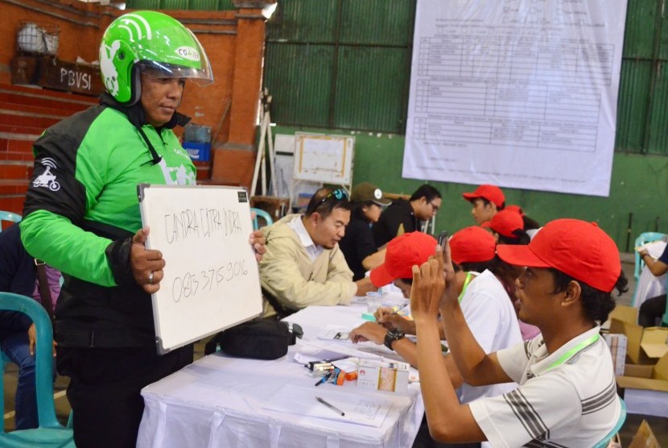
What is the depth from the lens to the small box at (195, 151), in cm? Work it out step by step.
Opposite edges: (183, 147), (211, 147)
True size across the line of sight ≈ 39.1 cm
Size in the image = 211 − 183 = 28 px
Focal length ≈ 660 px
Depth = focal length × true size ÷ size in the image = 660 × 39.1 ÷ 28 = 921.6 cm
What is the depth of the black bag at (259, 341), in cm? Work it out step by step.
Opposite edges: (212, 337), (301, 337)
True size across the line of sight ≈ 29.2 cm
Size in the image = 301 − 212 = 89 px
Depth = focal length × true size ÷ size in the image = 660 × 29.2 ÷ 89 = 216.5 cm
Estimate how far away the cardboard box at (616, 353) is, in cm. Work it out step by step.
Opposite edges: (609, 333), (622, 375)
True size across the line of sight ≈ 26.2 cm
Size in the image = √((622 − 609)² + (375 − 333)²) = 44 px
Depth = focal length × true size ÷ size in the image = 660 × 26.2 ÷ 44 = 393.0 cm
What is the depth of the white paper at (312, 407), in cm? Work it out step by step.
Opposite edges: (274, 394), (387, 414)
True size across the line of sight ≈ 31.5 cm
Size in the image = √((387 − 274)² + (414 − 394)²) = 115 px
Depth = focal length × true size ÷ size in the image = 660 × 31.5 ÷ 115 = 180.8 cm
